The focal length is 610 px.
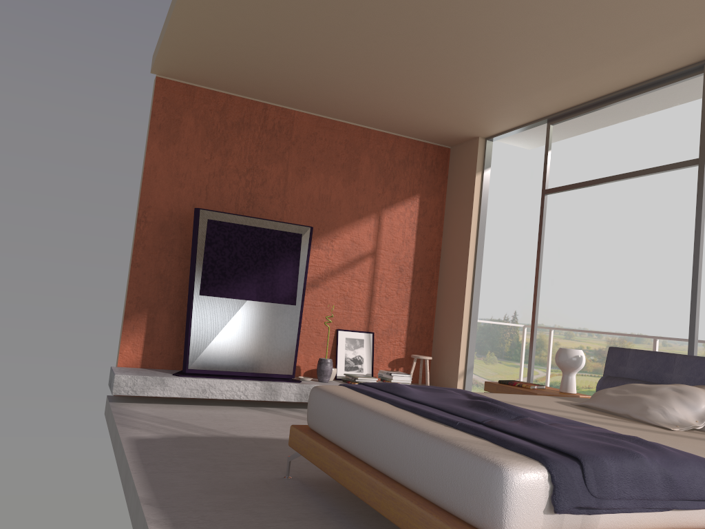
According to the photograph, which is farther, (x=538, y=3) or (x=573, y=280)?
(x=573, y=280)

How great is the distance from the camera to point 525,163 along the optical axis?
77.0ft

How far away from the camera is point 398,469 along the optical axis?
2529 millimetres

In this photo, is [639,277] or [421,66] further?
[639,277]

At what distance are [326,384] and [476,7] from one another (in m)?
3.76

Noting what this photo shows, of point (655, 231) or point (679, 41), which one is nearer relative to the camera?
point (679, 41)

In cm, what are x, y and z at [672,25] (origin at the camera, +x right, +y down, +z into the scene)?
(217, -162, 413)

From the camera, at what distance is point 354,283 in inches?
271

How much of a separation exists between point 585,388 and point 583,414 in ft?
66.5

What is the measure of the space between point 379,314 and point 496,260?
17.2 m

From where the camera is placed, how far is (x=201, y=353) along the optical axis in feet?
18.7

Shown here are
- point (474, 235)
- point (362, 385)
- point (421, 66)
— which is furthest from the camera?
point (474, 235)

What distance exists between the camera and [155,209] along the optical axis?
19.7 feet

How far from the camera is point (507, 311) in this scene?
2306cm

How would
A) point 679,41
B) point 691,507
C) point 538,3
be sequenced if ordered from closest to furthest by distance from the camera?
point 691,507, point 538,3, point 679,41

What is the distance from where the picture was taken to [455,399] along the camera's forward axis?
322 centimetres

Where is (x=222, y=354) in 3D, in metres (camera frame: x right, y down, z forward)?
(-1.23, 0.85, 5.77)

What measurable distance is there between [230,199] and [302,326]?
156 cm

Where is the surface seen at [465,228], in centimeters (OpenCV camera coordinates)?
(129, -41, 699)

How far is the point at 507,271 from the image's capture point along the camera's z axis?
914 inches

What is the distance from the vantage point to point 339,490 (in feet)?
11.4

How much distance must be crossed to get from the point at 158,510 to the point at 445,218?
5261 millimetres

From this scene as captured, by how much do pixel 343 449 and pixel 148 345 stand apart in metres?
3.47
